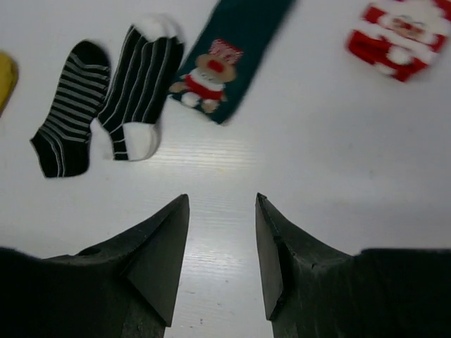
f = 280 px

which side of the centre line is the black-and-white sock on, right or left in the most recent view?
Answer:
left
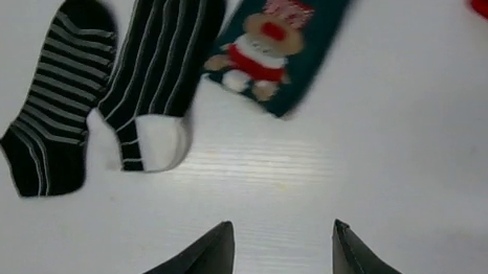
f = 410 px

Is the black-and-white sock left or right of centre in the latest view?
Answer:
left
